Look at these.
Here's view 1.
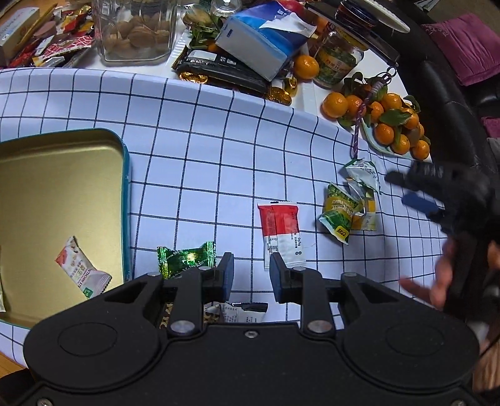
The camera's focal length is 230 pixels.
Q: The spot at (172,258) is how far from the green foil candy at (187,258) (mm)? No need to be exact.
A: 15 millimetres
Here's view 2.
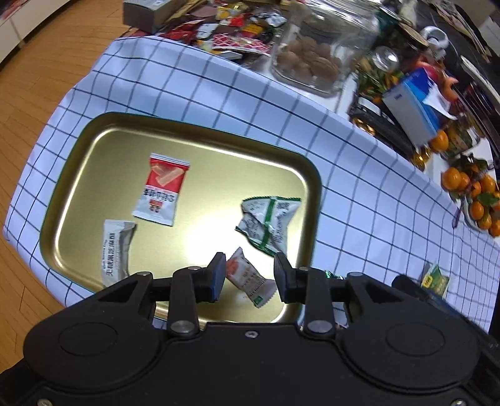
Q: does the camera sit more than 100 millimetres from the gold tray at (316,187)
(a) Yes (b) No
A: a
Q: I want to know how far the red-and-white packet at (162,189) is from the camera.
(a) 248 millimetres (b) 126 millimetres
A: a
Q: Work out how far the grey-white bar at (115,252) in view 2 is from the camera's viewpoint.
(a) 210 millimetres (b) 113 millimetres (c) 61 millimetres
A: a
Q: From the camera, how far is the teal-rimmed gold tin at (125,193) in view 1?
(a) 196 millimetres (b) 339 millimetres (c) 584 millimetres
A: a
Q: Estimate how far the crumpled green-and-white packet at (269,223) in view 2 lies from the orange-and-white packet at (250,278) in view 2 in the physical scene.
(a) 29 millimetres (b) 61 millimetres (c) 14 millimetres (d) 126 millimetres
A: b
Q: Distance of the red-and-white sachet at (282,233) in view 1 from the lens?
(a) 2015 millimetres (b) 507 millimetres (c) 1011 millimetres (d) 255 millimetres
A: d
